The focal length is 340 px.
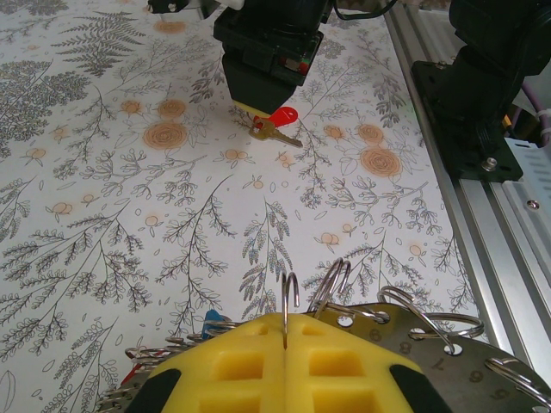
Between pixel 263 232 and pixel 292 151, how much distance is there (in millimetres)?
96

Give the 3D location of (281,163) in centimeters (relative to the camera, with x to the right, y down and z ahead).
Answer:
(0.2, -4.0, 30.3)

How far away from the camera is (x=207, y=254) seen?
0.239 metres

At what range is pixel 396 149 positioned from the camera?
0.332 m

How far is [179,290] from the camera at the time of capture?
22.0 cm

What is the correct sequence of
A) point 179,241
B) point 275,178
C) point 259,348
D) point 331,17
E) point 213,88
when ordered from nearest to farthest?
point 259,348 → point 179,241 → point 275,178 → point 213,88 → point 331,17

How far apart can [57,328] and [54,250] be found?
2.21 inches

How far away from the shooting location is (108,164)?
0.281 metres

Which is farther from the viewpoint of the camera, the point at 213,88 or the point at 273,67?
the point at 213,88

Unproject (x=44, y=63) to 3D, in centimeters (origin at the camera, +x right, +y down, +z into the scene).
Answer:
(-25.4, -15.6, 36.0)

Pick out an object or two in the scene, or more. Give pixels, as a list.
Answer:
- keyring (413, 331)
- red key (276, 120)

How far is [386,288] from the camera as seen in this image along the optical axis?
226 millimetres

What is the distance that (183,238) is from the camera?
0.803 feet

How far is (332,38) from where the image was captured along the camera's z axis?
0.467m

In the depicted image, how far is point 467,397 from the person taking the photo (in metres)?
0.095

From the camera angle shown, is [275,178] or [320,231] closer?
[320,231]

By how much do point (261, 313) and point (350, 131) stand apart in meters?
0.211

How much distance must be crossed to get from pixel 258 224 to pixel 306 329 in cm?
18.0
